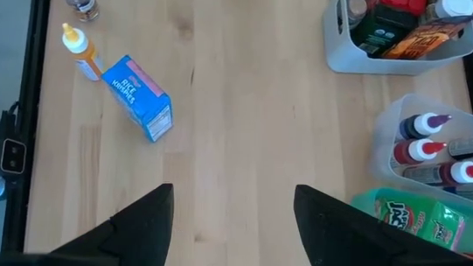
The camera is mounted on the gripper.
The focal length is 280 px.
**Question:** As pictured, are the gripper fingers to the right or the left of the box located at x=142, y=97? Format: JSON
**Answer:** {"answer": "right"}

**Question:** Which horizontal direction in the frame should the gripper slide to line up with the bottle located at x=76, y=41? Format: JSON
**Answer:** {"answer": "left"}

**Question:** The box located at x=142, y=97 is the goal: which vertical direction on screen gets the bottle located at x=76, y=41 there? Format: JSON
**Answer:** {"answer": "down"}

